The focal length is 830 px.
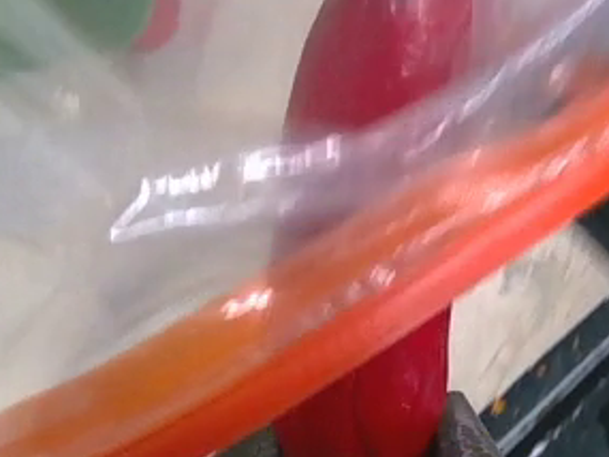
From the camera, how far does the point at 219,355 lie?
0.102 m

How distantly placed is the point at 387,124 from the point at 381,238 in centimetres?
1.5

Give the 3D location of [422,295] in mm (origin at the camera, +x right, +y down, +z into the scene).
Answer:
(14, 8, 99)

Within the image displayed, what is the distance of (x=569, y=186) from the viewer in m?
0.096

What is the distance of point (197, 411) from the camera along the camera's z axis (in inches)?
4.00

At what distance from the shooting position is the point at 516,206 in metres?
0.097

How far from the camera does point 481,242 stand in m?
0.098

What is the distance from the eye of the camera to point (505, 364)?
13.93 inches

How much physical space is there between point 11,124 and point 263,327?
0.483 feet

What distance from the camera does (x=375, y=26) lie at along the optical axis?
10.3 cm

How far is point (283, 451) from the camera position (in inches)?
4.51

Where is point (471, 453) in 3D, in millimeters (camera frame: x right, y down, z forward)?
(22, 30, 106)

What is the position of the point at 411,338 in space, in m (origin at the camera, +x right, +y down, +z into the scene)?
(0.015, 0.015, 0.113)

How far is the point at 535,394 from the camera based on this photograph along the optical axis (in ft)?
1.198

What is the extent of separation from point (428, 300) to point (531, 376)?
0.930ft
